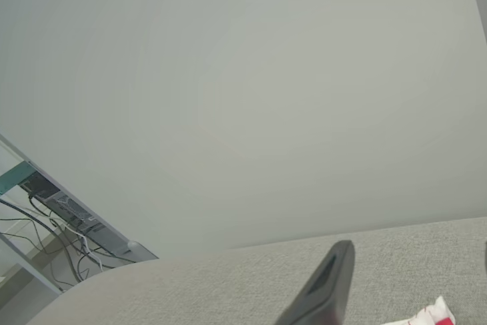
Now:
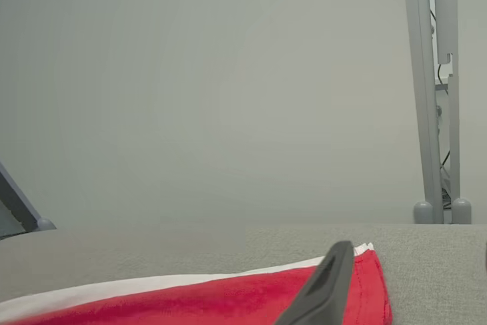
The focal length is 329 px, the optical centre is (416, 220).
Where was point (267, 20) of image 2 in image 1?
out of view
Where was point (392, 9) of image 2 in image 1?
out of view
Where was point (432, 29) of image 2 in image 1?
out of view
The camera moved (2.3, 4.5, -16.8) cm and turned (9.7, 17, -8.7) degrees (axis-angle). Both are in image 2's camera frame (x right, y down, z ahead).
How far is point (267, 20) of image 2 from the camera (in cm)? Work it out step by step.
Match in image 1: out of view, so can't triangulate
Depth by eye: about 52.3 cm
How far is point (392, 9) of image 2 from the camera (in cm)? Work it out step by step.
Match in image 1: out of view, so can't triangulate
Depth by eye: about 49.7 cm
